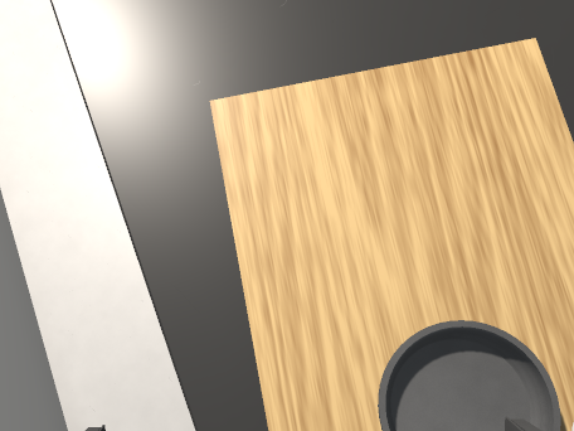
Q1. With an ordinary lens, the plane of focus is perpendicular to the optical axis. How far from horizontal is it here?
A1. roughly 19°

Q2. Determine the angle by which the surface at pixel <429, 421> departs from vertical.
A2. roughly 90°

